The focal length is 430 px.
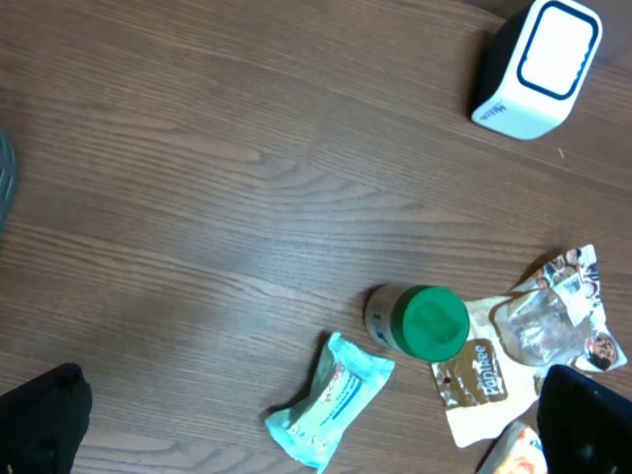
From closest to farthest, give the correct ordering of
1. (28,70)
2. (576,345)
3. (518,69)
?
1. (28,70)
2. (518,69)
3. (576,345)

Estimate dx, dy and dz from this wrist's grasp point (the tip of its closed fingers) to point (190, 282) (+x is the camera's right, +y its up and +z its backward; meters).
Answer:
(-0.114, -0.009, -0.305)

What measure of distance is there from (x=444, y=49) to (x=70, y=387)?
1.710 feet

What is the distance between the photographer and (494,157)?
0.506 m

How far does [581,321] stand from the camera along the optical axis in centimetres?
48.0

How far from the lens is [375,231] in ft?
1.500

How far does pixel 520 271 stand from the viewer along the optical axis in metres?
0.504

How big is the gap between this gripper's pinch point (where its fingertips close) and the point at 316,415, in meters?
0.318

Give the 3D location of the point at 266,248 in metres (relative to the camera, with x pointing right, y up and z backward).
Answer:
(-0.049, -0.011, -0.423)

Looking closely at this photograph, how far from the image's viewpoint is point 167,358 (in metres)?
0.389

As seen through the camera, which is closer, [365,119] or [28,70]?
[28,70]

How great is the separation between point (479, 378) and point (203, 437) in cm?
28.6

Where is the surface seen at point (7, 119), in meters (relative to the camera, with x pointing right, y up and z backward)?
(-0.275, 0.105, -0.367)

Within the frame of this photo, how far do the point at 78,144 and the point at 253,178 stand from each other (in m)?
0.164

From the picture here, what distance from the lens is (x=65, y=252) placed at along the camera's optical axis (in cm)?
37.2

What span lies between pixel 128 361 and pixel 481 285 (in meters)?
0.377

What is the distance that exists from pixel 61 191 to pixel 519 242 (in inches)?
19.19

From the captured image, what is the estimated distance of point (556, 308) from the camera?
473mm

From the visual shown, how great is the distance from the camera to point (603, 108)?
1.835 ft

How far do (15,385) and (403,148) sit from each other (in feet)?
1.433

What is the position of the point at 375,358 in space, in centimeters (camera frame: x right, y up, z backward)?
(5.9, -12.1, -42.8)

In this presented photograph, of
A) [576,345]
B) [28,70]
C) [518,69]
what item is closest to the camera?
[28,70]

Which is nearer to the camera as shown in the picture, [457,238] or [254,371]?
[254,371]

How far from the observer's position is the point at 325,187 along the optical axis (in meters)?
0.445

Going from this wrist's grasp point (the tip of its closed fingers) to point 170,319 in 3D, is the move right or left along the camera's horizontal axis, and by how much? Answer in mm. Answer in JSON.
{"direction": "left", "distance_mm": 131}

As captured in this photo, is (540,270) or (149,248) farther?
(540,270)

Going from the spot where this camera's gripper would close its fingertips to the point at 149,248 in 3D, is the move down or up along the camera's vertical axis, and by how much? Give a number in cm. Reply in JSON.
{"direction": "up", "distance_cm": 2.4}
